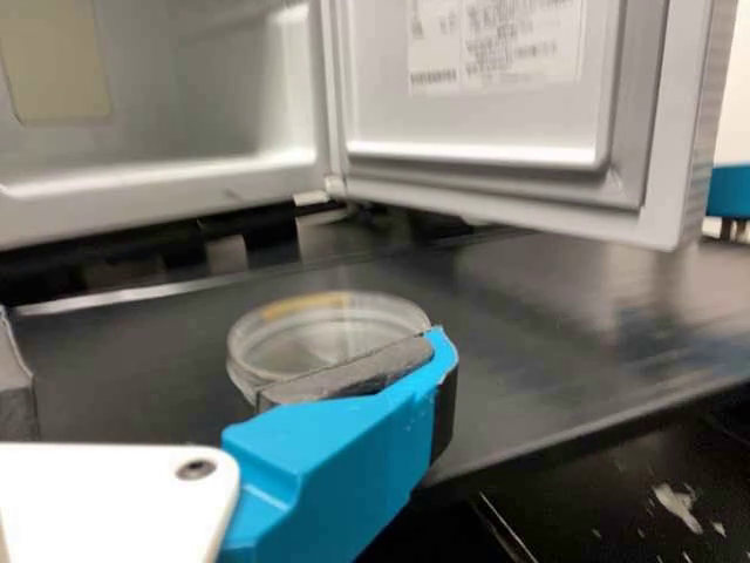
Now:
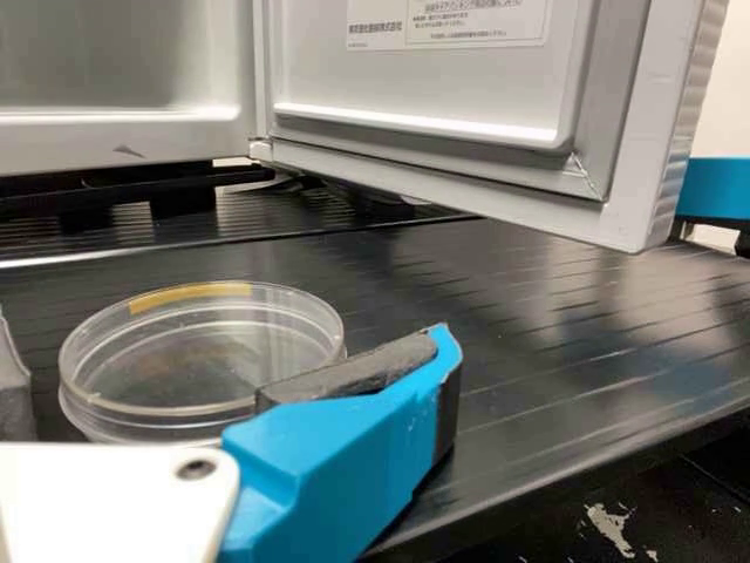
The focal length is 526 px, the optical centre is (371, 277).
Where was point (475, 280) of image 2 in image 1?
[533, 286]
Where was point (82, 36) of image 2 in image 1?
[178, 101]
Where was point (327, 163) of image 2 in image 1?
[395, 194]
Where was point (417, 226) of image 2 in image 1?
[478, 245]
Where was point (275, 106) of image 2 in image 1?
[348, 148]
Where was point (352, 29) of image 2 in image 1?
[413, 79]
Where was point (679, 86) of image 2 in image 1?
[692, 108]
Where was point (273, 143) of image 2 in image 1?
[346, 180]
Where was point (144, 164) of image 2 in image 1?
[240, 205]
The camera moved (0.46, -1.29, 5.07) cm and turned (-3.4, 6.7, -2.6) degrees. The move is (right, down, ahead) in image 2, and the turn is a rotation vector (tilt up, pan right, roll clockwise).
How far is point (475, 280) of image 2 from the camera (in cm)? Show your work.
In image 1: (533, 286)
Lens distortion: small
Corrected for the turn = (533, 286) rotated by (3.4, -6.7, 2.6) degrees = (468, 261)
Disparity in y = 261 - 280 = -19 px
Pixels from centre = 261 - 277 = -16 px
Depth = (focal length * move down - pixels from centre * move ahead) / disparity = (526 * (-1.29) - (-16) * 5.07) / (-19) = (-678.54 - (-81.12)) / (-19) = -597.42 / (-19) = 31.4 cm
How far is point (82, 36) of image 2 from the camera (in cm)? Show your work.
In image 1: (178, 101)
Lens distortion: small
Corrected for the turn = (178, 101) rotated by (3.4, -6.7, 2.6) degrees = (109, 44)
Disparity in x = 109 - 82 = 27 px
Pixels from centre = 109 - 371 = -262 px
Depth = (focal length * move right - pixels from centre * move ahead) / disparity = (526 * 0.46 - (-262) * 5.07) / 27 = (241.96 - (-1328.34)) / 27 = 1570.3 / 27 = 58.2 cm
